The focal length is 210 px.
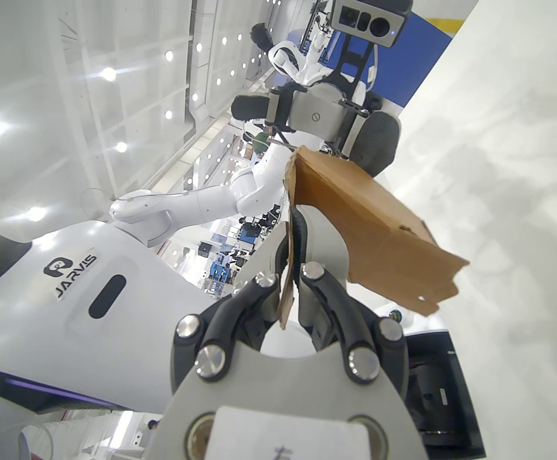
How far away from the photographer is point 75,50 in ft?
9.304

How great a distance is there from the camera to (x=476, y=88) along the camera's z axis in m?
0.353

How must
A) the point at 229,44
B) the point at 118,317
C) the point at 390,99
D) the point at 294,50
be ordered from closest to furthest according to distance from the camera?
the point at 118,317, the point at 390,99, the point at 294,50, the point at 229,44

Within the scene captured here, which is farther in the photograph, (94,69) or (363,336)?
(94,69)

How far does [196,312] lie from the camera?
1.278ft

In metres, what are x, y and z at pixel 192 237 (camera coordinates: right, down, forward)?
(-2.234, 0.396, 5.051)

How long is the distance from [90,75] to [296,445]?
5.169 meters

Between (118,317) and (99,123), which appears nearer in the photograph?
(118,317)

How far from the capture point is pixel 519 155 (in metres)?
0.255

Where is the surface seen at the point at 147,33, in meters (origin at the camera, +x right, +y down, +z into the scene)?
(-2.630, -3.579, 3.675)

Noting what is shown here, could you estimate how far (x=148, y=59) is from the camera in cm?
395.2

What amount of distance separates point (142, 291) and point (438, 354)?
77.1 cm

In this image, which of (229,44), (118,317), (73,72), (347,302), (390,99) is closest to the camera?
(347,302)

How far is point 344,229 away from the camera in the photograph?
0.133 meters

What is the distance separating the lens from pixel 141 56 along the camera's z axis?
3804mm

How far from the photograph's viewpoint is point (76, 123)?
3.272 metres

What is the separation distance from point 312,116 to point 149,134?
589.6cm

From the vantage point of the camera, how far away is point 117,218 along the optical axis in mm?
454

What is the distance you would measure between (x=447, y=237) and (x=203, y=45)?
671.5cm

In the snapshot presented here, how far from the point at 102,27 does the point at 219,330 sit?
5220 mm

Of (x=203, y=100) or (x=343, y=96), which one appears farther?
(x=203, y=100)

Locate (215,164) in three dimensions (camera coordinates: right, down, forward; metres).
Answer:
(-2.073, -1.711, 6.284)

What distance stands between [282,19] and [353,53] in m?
7.364
